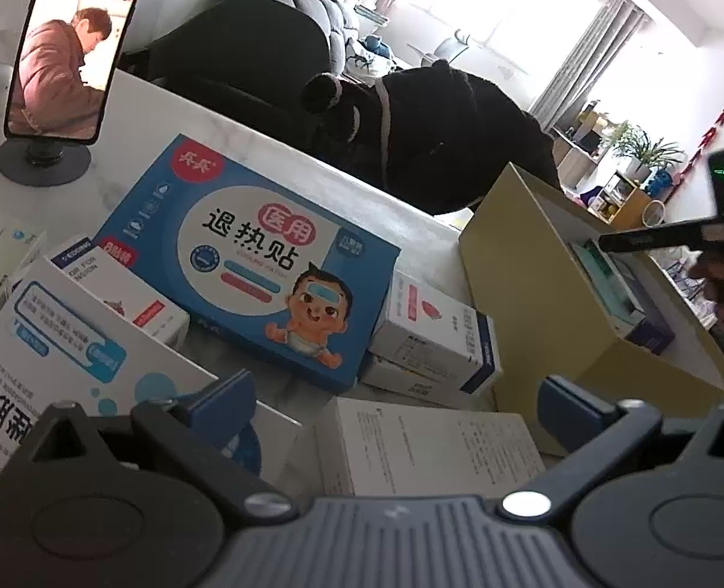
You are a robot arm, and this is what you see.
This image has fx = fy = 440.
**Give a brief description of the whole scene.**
Several packages, many of them looking like medicine cartons, are spread on a pale tabletop beside an open yellowish box with more items inside. A screen on a round stand is at the left, and a bright, cluttered room with a plant and a curtain is in the background. The dark jaws of a gripper fill the bottom of the view.

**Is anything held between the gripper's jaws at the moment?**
No, the jaws are open and nothing is held between them.

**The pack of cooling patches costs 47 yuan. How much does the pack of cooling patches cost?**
The pack of cooling patches costs 47 yuan.

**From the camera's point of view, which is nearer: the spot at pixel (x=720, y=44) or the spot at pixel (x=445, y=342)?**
The spot at pixel (x=445, y=342).

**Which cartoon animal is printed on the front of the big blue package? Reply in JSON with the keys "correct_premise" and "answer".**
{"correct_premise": false, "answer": "It is not an animal; the package shows a cartoon baby with a patch on its forehead."}

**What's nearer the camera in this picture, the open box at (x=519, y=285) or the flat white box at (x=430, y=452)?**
The flat white box.

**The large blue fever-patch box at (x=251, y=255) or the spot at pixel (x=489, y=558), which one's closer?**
The spot at pixel (x=489, y=558).

